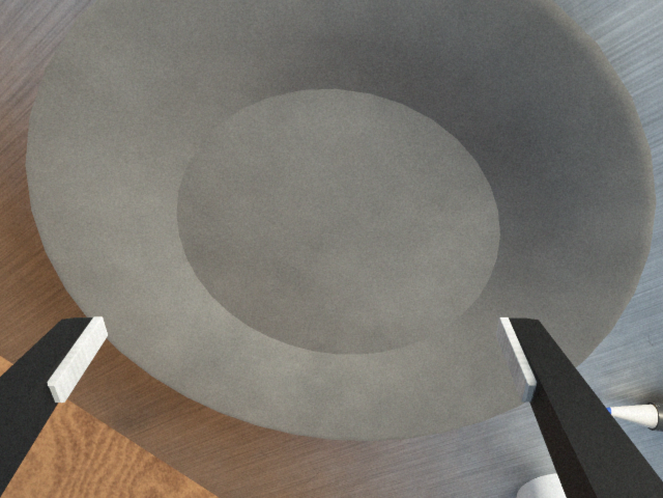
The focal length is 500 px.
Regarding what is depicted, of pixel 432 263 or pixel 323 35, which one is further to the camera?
pixel 432 263

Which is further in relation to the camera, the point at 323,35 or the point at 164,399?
the point at 164,399

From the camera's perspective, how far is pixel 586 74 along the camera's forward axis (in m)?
0.145

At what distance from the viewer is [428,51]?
154 millimetres

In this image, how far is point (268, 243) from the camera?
216 mm

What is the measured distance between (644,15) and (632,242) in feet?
0.247

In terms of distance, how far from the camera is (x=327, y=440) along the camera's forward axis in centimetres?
30.9

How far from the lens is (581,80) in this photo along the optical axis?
0.146m

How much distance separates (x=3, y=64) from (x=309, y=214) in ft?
0.402

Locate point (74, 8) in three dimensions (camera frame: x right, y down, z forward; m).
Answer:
(-0.086, -0.080, 0.171)

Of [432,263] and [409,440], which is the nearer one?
[432,263]

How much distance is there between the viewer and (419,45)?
15.3cm

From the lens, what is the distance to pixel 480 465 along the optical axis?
1.011 feet

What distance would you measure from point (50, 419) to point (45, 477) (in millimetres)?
32

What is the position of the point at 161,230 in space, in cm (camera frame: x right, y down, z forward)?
(-7.2, -0.8, 21.6)

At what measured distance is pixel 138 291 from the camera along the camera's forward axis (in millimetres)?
231

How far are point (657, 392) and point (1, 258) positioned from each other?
0.332m

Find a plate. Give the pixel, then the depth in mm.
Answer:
[340,200], 199 mm
